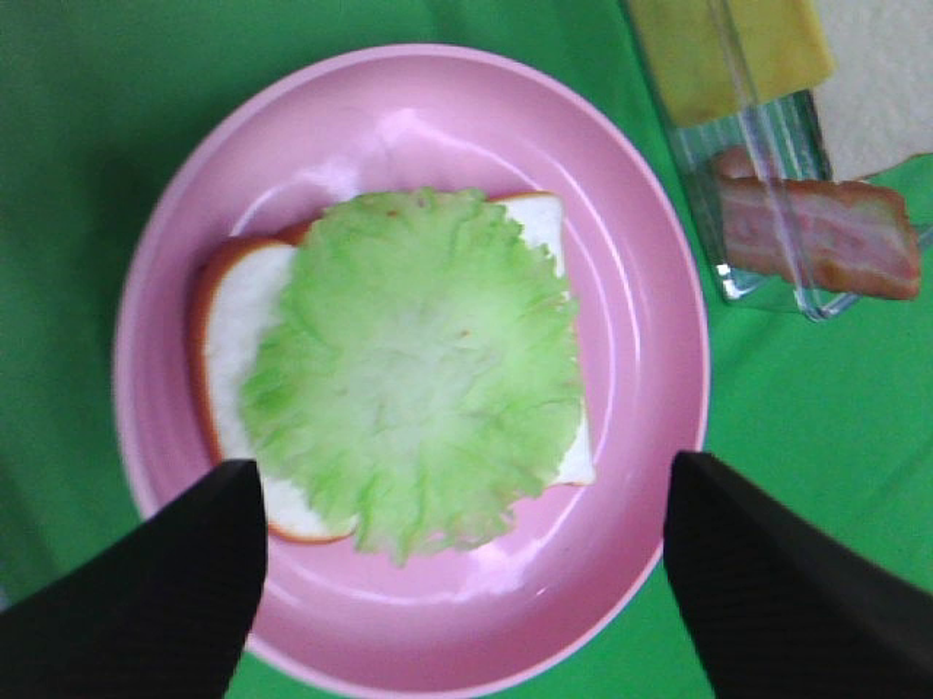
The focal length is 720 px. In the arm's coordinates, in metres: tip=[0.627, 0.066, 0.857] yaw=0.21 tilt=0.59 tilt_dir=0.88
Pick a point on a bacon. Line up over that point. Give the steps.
Bacon: pixel (856, 233)
Spot straight below the gripper: (298, 423)
Gap right in the picture ≈ 0.187 m
Gap up in the picture ≈ 0.063 m
Picture right, in the arm's axes = (cos(yaw), sin(yaw)) = (cos(0.21), sin(0.21)) = (0.978, 0.208)
Picture up, in the arm's axes = (-sin(yaw), cos(yaw)) = (-0.208, 0.978)
Move = gap right × picture right + gap up × picture up = 0.187 × (0.978, 0.208) + 0.063 × (-0.208, 0.978) = (0.170, 0.101) m
Goal = tip + move = (0.627, 0.066) + (0.170, 0.101) = (0.797, 0.167) m
Length of the move = √(0.170² + 0.101²) = 0.198 m
Lined up to begin with (within 0.02 m)? 0.198 ≥ 0.02, so no
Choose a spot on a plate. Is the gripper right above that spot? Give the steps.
Plate: pixel (406, 115)
Spot straight below the gripper: (298, 423)
Gap right in the picture ≈ 0.037 m
Gap up in the picture ≈ 0.096 m
Picture right, in the arm's axes = (cos(yaw), sin(yaw)) = (cos(0.21), sin(0.21)) = (0.978, 0.208)
Picture up, in the arm's axes = (-sin(yaw), cos(yaw)) = (-0.208, 0.978)
Move = gap right × picture right + gap up × picture up = 0.037 × (0.978, 0.208) + 0.096 × (-0.208, 0.978) = (0.016, 0.102) m
Goal = tip + move = (0.627, 0.066) + (0.016, 0.102) = (0.643, 0.168) m
Length of the move = √(0.016² + 0.102²) = 0.103 m
Lined up (within 0.02 m)? 0.103 ≥ 0.02, so no
